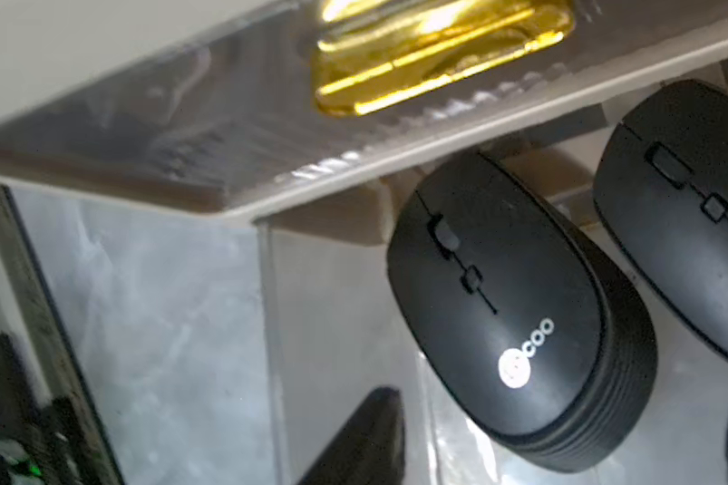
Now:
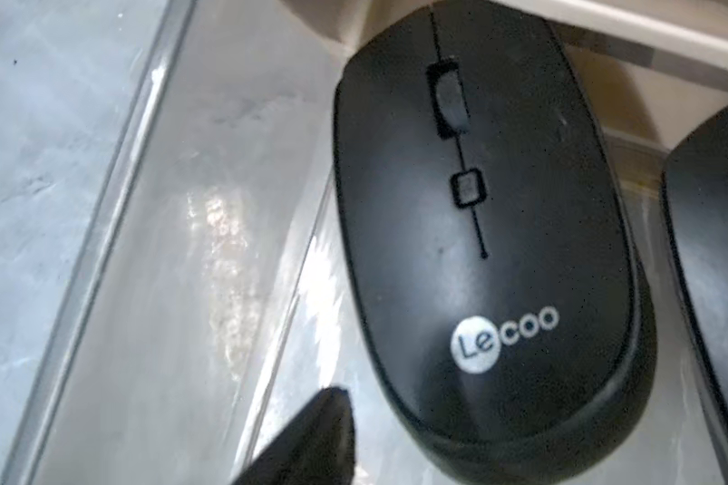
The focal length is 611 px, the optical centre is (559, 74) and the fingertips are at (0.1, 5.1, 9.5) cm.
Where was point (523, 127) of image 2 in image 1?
[488, 224]
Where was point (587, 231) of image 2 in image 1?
[550, 261]
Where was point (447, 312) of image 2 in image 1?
[492, 359]
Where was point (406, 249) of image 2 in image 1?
[456, 337]
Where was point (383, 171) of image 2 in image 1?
[426, 301]
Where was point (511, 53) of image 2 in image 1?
[468, 186]
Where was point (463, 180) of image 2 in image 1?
[468, 276]
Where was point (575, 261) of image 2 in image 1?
[550, 283]
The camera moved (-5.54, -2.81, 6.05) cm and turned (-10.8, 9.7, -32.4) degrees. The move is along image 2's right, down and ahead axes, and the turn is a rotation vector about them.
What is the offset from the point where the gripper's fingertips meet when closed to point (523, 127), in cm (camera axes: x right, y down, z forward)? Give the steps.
In image 1: (488, 224)
Lens distortion: small
With the camera's turn undone = (488, 224) rotated by (10.8, -9.7, 32.4) degrees = (348, 24)
Shift in x = 348 − 523 = -175 px
Pixels from centre = 348 − 559 = -211 px
Depth = (focal length × move right − pixels from centre × move ahead) ÷ shift = (611 × (-5.54) − (-211) × 6.05) ÷ (-175) = (-3384.94 − (-1276.55)) ÷ (-175) = -2108.39 ÷ (-175) = 12.0 cm
Right of the camera = (x − centre x) × depth ÷ focal length = (523 − 559) × 12.0 ÷ 611 = -0.7 cm
Down from the camera = (y − centre y) × depth ÷ focal length = (127 − 74) × 12.0 ÷ 611 = 1.0 cm
From the fingertips = (right, down, depth) − fingertips = (-0.7, 1.0, 12.0) − (0.1, 5.1, 9.5) = (-0.8, -4.1, 2.5) cm
Would closing now pinch that exact spot? no
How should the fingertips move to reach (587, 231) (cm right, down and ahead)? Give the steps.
In image 1: (550, 261)
Lens distortion: small
With the camera's turn undone = (550, 261) rotated by (10.8, -9.7, 32.4) degrees = (385, 88)
Shift in x = 385 − 587 = -202 px
Pixels from centre = 385 − 559 = -174 px
Depth = (focal length × move right − pixels from centre × move ahead) ÷ shift = (611 × (-5.54) − (-174) × 6.05) ÷ (-202) = (-3384.94 − (-1052.7)) ÷ (-202) = -2332.24 ÷ (-202) = 11.5 cm
Right of the camera ≈ 0.5 cm
Down from the camera ≈ 2.8 cm
From the fingertips = (right, down, depth) − fingertips = (0.5, 2.8, 11.5) − (0.1, 5.1, 9.5) = (0.4, -2.3, 2.0) cm
Would closing now pinch that exact spot? no
